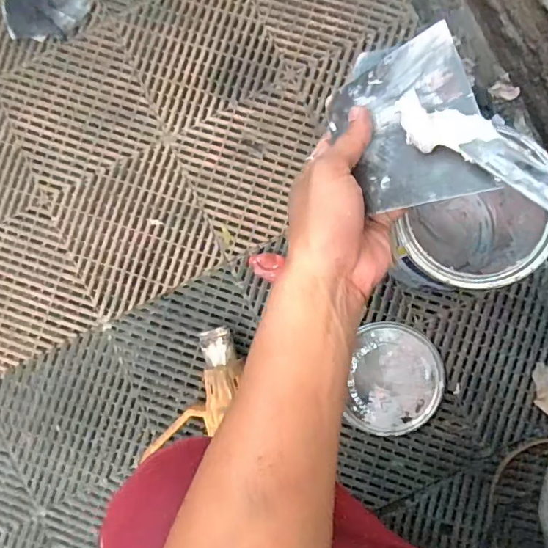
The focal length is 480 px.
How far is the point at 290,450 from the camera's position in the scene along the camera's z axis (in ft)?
0.89

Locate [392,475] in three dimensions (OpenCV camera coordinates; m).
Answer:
(0.165, 0.282, 0.674)

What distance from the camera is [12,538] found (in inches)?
27.85

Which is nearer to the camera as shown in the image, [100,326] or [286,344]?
[286,344]

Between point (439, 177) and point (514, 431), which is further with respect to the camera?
point (514, 431)

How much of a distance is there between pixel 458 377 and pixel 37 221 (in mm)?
647

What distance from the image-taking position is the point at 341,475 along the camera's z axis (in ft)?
2.27

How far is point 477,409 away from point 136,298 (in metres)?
0.51

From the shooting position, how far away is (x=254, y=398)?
0.29m

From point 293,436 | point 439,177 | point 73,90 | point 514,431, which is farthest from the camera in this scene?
point 73,90

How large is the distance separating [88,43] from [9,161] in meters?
0.21

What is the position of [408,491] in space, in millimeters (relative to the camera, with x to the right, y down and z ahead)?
(187, 303, 670)

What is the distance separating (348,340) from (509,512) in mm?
525

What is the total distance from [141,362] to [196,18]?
0.51 m

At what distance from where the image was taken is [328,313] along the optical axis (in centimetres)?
29.9

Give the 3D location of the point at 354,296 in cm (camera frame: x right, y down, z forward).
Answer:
(5.3, 1.4, 31.6)

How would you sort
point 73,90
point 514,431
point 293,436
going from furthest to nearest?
point 73,90, point 514,431, point 293,436

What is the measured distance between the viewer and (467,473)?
26.17 inches

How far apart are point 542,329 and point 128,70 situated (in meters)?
0.70

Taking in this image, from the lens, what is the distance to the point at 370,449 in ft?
2.23

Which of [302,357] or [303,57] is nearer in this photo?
[302,357]

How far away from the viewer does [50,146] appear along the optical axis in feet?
2.37

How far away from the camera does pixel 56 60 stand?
28.66 inches
